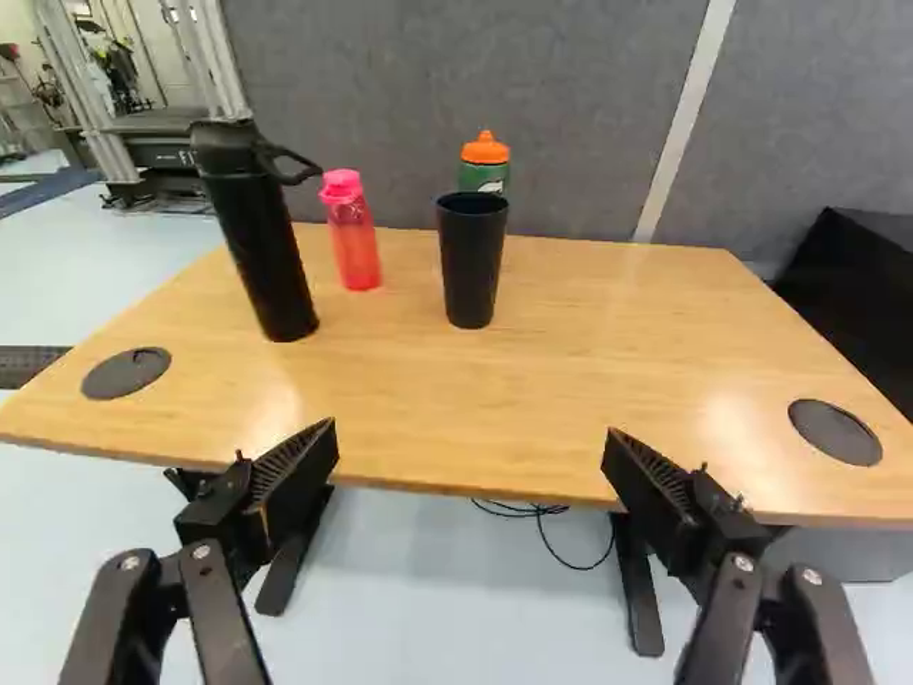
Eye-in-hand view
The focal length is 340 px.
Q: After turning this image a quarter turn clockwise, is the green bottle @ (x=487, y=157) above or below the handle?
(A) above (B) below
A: B
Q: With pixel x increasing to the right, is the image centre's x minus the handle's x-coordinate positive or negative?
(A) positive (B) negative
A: A
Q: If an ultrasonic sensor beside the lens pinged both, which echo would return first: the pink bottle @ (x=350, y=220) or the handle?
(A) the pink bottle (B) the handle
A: B
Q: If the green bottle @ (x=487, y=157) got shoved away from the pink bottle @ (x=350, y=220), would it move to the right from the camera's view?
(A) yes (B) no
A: A
